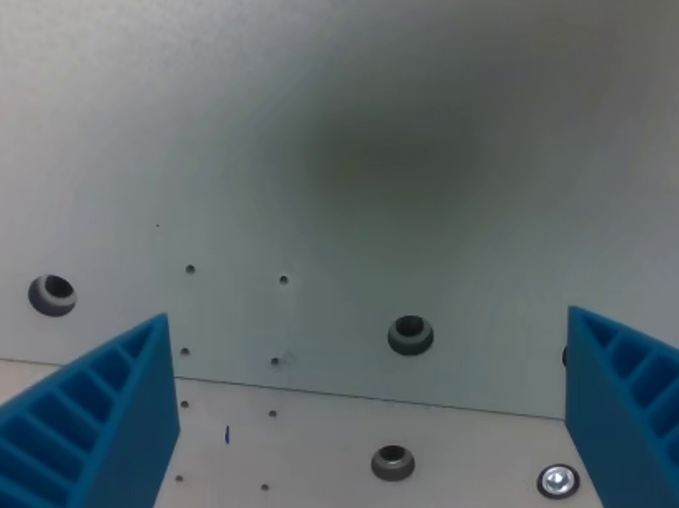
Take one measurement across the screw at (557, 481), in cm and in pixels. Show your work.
Physical size ≈ 1.4 cm
Endpoints: (538, 481), (579, 481)
Apparent size = 579 - 538 = 41 px
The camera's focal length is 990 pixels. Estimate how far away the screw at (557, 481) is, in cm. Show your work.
Depth = focal length · physical size / apparent size = 990 · 1.4 / 41 = 33.8 cm
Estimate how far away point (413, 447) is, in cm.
32.8
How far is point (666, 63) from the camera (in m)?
0.273
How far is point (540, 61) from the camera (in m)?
0.273
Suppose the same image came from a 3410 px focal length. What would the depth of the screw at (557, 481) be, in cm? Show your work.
Depth = focal length · physical size / apparent size = 3410 · 1.4 / 41 = 116.4 cm
